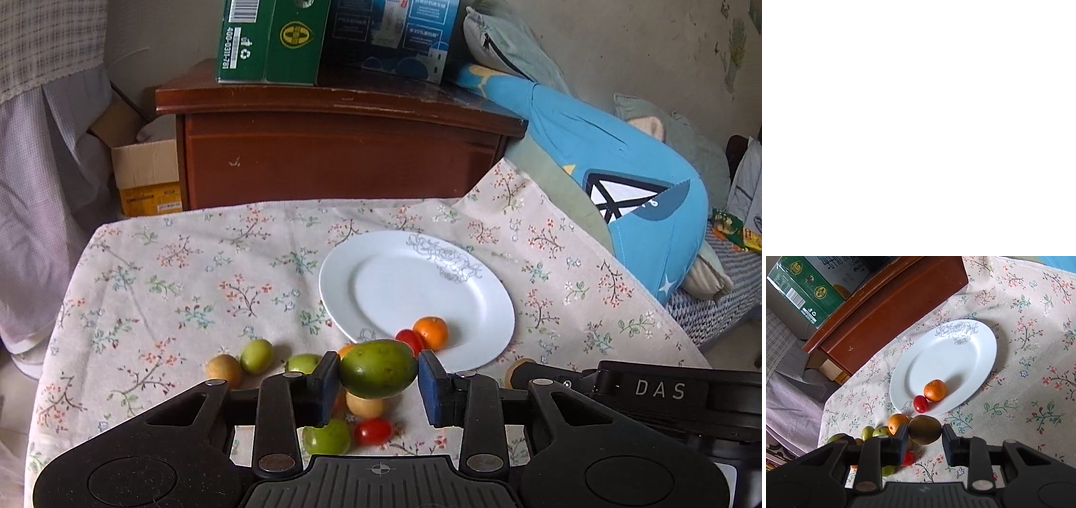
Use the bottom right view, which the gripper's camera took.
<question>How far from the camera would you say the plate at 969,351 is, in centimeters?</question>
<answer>31.1 cm</answer>
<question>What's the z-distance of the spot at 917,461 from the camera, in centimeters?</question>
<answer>24.9 cm</answer>
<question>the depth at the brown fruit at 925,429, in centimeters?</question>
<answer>13.8 cm</answer>
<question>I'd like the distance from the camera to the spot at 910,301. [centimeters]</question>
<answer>43.1 cm</answer>
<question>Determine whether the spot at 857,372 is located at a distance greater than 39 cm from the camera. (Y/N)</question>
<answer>Y</answer>
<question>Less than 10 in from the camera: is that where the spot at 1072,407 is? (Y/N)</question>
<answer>Y</answer>
